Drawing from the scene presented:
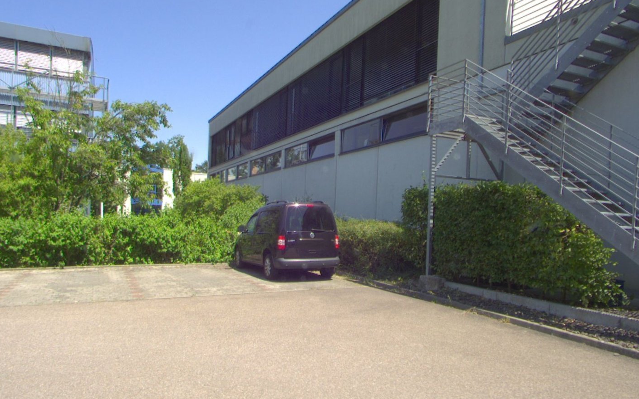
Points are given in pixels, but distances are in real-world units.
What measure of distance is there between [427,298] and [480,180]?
10.1ft

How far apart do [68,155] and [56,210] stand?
9.39ft

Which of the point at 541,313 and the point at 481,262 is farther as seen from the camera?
the point at 481,262

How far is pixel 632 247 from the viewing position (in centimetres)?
602

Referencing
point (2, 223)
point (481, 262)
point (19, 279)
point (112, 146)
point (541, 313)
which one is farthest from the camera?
point (112, 146)

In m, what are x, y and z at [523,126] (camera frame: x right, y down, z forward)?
(4.00, -1.37, 9.15)

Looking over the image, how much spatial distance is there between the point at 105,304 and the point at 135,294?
102 cm

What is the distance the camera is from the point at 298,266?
10.2 m

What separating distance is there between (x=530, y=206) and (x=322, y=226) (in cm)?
545

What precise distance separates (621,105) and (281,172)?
54.2 ft

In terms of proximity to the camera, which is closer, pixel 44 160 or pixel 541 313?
pixel 541 313

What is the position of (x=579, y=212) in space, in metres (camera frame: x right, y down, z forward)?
(3.73, 0.19, 6.70)

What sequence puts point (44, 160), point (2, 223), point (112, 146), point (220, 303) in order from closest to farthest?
1. point (220, 303)
2. point (2, 223)
3. point (44, 160)
4. point (112, 146)

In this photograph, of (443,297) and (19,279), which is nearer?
(443,297)

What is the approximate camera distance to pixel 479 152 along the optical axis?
11.4 metres

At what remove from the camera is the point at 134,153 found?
15793mm

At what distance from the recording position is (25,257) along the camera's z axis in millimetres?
11402

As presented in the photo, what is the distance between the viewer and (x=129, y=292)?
334 inches

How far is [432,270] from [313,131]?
11.6 m

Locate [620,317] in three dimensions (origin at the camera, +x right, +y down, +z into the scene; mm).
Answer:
(3993, 1524, 6148)

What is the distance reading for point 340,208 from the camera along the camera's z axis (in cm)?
1752

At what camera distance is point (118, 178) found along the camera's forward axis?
15071 mm

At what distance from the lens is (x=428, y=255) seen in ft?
38.1
